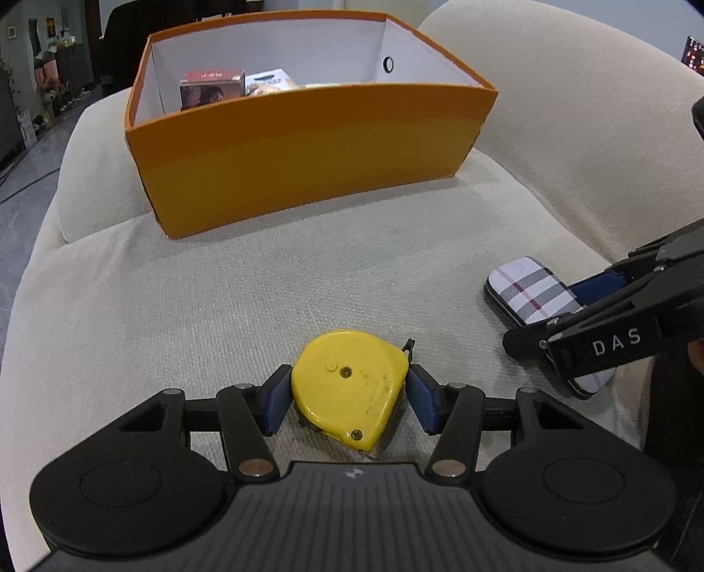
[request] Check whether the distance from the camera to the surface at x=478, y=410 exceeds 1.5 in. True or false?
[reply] true
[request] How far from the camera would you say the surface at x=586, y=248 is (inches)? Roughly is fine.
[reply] 11 in, roughly.
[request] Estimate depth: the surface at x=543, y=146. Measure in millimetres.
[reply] That's 337 mm.
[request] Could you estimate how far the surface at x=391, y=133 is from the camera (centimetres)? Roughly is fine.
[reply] Somewhere near 23 cm.
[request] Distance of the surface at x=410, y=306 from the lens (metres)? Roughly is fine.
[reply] Its depth is about 0.19 m.
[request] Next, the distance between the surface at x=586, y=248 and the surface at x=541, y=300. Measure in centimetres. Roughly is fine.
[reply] The distance is about 16 cm.
